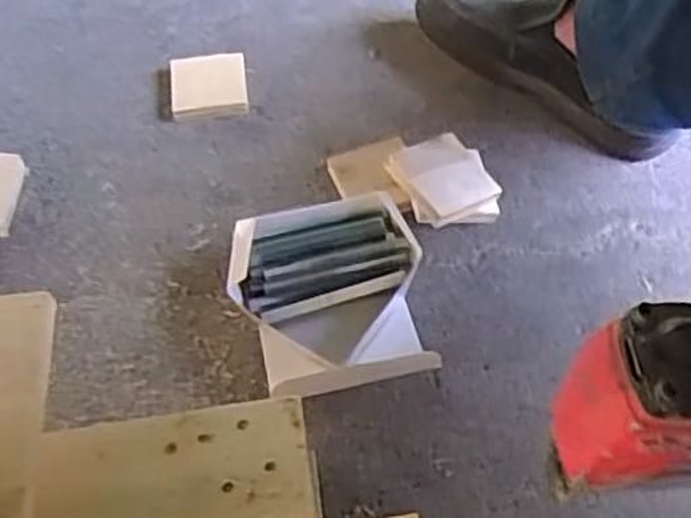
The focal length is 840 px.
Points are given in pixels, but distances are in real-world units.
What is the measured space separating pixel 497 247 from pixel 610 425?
0.407 m

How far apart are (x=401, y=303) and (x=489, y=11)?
0.283m

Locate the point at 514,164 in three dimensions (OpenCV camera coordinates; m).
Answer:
(0.152, -0.085, 0.754)

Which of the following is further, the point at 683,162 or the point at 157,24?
the point at 157,24

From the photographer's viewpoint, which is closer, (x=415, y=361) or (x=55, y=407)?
(x=415, y=361)

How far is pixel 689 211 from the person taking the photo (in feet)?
2.362

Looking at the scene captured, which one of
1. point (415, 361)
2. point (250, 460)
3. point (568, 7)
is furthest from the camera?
point (568, 7)

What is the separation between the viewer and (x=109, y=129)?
797 millimetres

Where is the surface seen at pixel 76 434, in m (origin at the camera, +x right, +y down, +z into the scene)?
(-0.162, 0.106, 0.513)

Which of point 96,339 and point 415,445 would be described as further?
point 96,339

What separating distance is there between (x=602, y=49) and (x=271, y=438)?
425 millimetres

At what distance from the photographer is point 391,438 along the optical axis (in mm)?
618

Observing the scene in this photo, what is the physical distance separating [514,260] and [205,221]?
0.878ft

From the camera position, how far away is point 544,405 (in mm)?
623

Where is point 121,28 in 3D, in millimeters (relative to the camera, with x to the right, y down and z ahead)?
(-227, -234, 863)

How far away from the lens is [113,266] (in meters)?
0.711

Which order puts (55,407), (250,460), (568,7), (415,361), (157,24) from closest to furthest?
1. (250,460)
2. (415,361)
3. (55,407)
4. (568,7)
5. (157,24)

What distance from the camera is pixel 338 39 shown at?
33.34 inches

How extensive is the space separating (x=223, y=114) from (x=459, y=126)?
0.220m

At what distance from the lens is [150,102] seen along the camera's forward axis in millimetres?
808

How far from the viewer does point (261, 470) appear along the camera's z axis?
501 millimetres

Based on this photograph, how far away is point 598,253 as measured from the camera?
27.70 inches

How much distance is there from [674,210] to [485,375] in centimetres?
23.4
